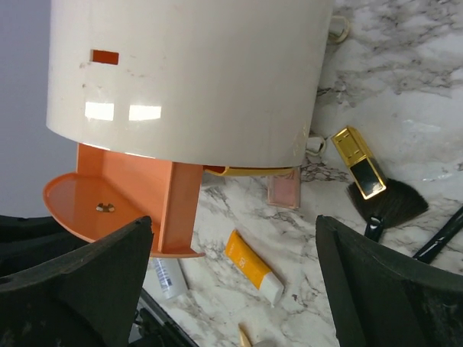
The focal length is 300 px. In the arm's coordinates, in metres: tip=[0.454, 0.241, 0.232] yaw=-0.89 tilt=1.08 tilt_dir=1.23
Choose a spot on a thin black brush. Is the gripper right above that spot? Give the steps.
Thin black brush: pixel (399, 204)
Where the gripper would land: (386, 199)
Gap right in the image ≈ 0.011 m
Gap up in the image ≈ -0.005 m
Image right, in the arm's axes = (cos(yaw), sin(yaw)) = (cos(-0.89), sin(-0.89)) = (0.629, -0.777)
Image up, in the arm's axes = (-sin(yaw), cos(yaw)) = (0.777, 0.629)
Move = gap right × image right + gap up × image up = 0.011 × (0.629, -0.777) + (-0.005) × (0.777, 0.629) = (0.003, -0.012) m
New position = tip + move = (0.454, 0.241) + (0.003, -0.012) = (0.457, 0.229) m
Distance to move = √(0.003² + (-0.012)²) = 0.012 m
Lined up (within 0.02 m)? 0.012 < 0.02, so yes
